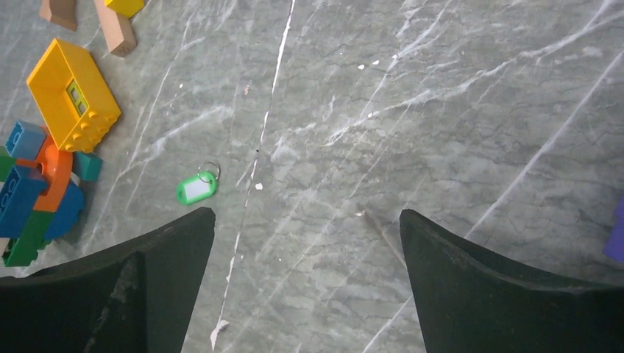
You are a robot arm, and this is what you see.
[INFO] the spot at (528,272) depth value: 0.078m
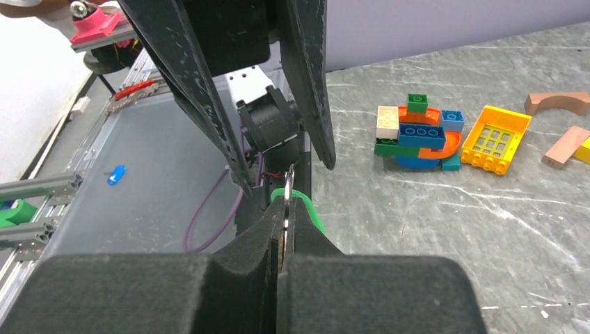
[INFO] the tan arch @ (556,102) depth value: 0.473m
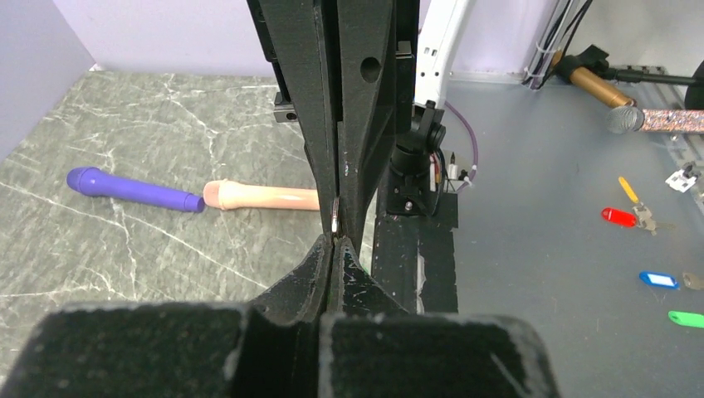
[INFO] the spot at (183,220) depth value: 0.574m
